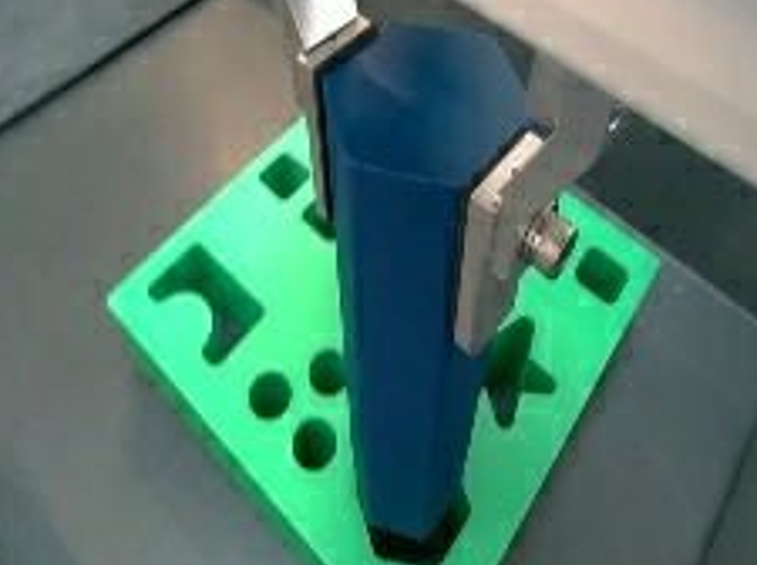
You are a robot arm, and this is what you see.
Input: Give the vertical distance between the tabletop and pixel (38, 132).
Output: About 0.000 meters
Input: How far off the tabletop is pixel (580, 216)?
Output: About 0.048 meters
